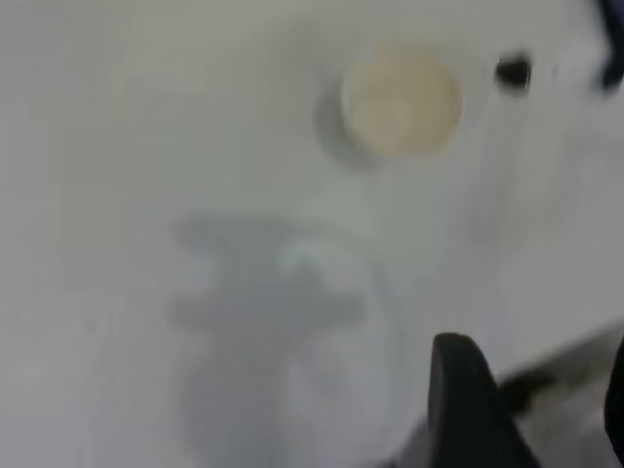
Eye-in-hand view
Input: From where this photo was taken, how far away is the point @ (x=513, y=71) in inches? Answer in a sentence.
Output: The point @ (x=513, y=71) lies at roughly 21.6 in from the camera.
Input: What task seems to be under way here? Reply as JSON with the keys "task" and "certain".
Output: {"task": "possibly moving a gripper over a pale surface with a few objects on it", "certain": false}
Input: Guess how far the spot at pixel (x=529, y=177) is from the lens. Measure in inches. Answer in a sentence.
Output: From the lens, the spot at pixel (x=529, y=177) is about 21.8 in away.
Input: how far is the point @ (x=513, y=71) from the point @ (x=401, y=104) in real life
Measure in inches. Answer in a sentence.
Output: The distance of the point @ (x=401, y=104) from the point @ (x=513, y=71) is about 5.8 in.
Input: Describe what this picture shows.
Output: A blurry close view of a pale grey-white surface with a round cream-coloured object, a grey shadow, a small dark item near the upper right, and dark gripper parts at the lower right.
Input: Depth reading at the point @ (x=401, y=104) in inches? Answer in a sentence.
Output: Measured from the camera, the point @ (x=401, y=104) is 18.4 in away.
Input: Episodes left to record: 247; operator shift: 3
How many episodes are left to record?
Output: 247 episodes
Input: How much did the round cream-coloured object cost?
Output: Can't tell from the photo.
